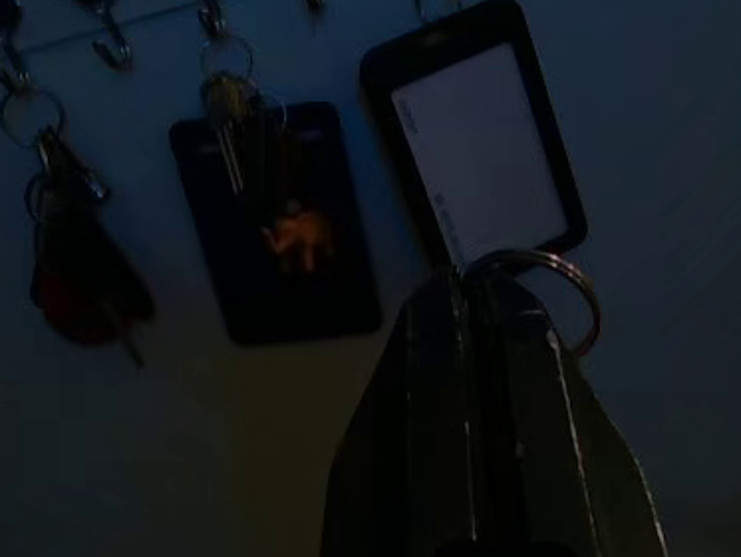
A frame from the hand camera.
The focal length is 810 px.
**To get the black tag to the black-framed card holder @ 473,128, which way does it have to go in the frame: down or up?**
up

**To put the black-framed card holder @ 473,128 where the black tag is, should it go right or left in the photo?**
left

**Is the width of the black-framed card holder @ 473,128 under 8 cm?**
yes

